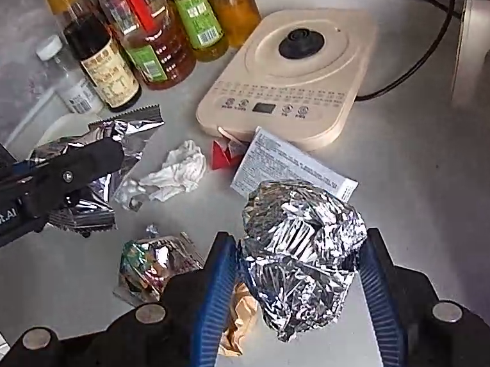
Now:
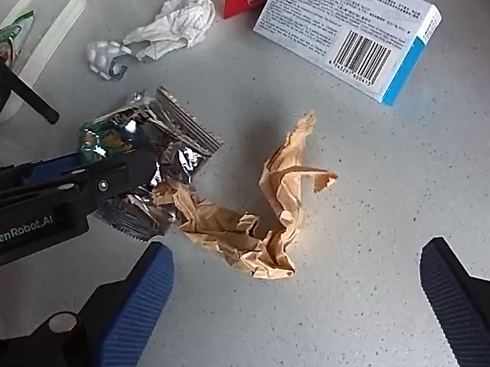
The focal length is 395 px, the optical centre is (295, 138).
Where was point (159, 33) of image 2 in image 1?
[165, 180]
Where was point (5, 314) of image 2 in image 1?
out of view
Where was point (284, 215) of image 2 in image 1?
[238, 321]
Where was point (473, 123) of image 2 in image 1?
hidden
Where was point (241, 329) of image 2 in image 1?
out of view
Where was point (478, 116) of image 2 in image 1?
hidden
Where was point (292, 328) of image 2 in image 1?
out of view
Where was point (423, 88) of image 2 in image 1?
hidden
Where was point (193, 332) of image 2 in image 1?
out of view
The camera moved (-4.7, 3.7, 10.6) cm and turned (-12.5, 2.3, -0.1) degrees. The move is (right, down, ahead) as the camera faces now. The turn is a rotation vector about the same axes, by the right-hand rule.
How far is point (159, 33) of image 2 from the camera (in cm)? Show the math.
Match in image 1: (165, 180)
Lens distortion: too large to triangulate
Depth ≈ 27.9 cm
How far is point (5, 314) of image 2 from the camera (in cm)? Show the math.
Match in image 1: out of view, so can't triangulate
Depth ≈ 20.7 cm
